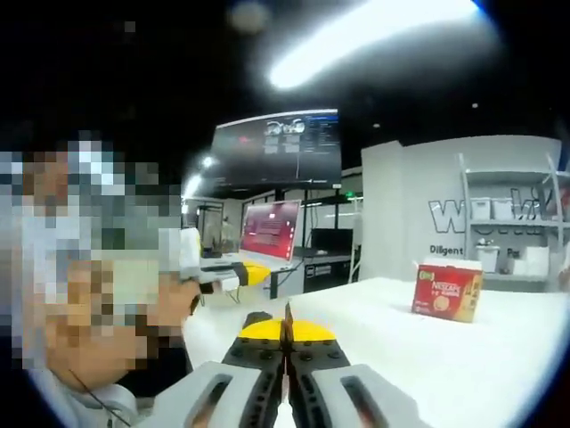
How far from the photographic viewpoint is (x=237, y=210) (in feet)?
15.683

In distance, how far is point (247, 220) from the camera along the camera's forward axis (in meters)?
0.903

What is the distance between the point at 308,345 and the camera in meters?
0.076

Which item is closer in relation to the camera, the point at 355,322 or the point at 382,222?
the point at 355,322

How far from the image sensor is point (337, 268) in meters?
2.585

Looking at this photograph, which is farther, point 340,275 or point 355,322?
point 340,275

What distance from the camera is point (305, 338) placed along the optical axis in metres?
0.083

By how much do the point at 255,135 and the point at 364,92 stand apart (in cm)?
174.1

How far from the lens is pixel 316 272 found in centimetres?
237.1

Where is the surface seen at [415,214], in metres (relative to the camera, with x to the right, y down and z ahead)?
(1.852, -0.230, 2.243)

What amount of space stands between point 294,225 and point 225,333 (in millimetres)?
437

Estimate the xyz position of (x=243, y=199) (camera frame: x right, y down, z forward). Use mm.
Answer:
(-1134, -824, 4855)

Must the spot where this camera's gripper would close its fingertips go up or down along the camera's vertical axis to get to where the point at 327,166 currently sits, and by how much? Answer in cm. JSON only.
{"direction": "up", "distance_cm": 29.3}

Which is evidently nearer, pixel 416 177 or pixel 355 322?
pixel 355 322

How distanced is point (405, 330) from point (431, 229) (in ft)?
7.797

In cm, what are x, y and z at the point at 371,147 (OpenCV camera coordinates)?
(139.0, -135.1, 263.3)

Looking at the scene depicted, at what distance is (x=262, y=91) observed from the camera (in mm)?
1765

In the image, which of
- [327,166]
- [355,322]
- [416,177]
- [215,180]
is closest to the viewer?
[355,322]

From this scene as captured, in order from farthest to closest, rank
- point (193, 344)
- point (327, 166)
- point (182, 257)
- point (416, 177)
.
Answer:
point (416, 177)
point (327, 166)
point (193, 344)
point (182, 257)

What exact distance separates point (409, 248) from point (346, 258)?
3.164 feet

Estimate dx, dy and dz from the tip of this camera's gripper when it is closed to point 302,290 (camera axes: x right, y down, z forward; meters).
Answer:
(0.187, 0.692, 2.144)

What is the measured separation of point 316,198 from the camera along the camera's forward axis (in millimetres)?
4358

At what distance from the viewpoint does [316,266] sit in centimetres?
236.9

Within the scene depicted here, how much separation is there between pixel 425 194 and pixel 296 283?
2.202 m

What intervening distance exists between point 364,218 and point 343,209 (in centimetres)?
107.7

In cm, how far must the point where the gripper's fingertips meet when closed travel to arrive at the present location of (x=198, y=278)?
19.6

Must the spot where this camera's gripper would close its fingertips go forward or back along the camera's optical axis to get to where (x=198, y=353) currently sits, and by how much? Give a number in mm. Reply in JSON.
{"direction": "forward", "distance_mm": 151}
